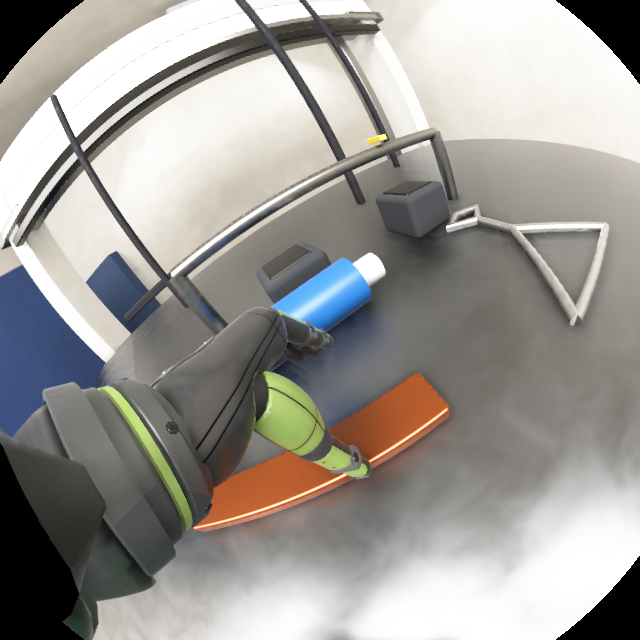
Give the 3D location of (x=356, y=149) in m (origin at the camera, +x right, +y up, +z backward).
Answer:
(0.584, 2.730, -3.132)

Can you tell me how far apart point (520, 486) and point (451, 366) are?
128mm

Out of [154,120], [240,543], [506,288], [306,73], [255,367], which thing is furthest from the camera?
[306,73]

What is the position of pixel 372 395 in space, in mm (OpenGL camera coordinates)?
(51, -73, -220)

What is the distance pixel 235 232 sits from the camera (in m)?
0.310

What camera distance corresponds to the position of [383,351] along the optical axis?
0.827ft

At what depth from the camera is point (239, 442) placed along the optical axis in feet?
0.241

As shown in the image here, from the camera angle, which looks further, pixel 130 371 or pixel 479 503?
pixel 130 371

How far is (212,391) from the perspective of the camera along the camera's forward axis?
0.073m

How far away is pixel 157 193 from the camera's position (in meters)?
2.366

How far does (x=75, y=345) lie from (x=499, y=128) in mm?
4532

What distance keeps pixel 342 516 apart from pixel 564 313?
0.287 m

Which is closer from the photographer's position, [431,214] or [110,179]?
[431,214]

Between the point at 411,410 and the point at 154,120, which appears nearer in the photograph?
the point at 411,410

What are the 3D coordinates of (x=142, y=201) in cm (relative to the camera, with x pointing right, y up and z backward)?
(-238.3, 159.1, -231.5)

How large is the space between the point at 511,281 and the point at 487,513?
250mm

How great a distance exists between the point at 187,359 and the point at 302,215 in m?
0.897

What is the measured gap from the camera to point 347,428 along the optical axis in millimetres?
188

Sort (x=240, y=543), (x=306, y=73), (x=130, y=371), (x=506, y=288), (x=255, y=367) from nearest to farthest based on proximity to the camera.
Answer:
(x=255, y=367), (x=240, y=543), (x=506, y=288), (x=130, y=371), (x=306, y=73)

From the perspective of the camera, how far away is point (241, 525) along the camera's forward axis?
0.165 metres

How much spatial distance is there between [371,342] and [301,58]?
4.375 metres

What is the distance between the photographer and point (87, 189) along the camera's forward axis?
180.7 cm

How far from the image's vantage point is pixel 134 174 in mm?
2085
